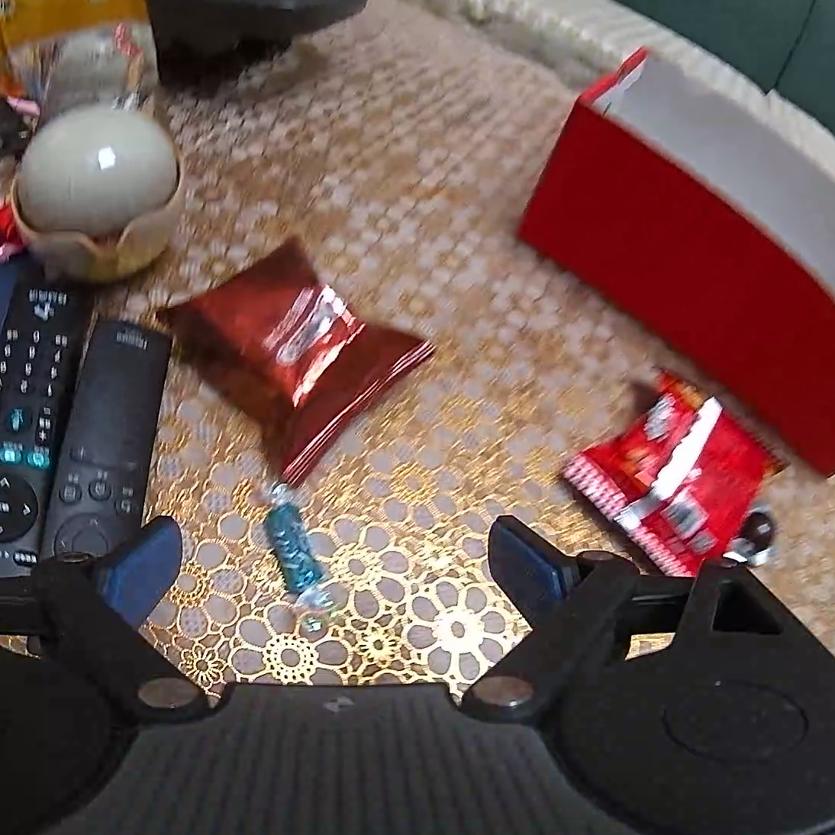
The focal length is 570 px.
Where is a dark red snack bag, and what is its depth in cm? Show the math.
Position in the image: (275, 339)
Opposite edges: (227, 281), (357, 413)
Apparent size = √((357 - 227)² + (413 - 281)²) = 185 px
True size ≈ 8.0 cm
Distance from the camera = focal length · true size / apparent size = 570 · 8.0 / 185 = 24.6 cm
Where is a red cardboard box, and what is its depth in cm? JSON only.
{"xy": [666, 198], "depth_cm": 25.6}
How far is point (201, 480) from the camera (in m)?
0.234
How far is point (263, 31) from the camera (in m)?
0.336
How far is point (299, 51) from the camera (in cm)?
46.8
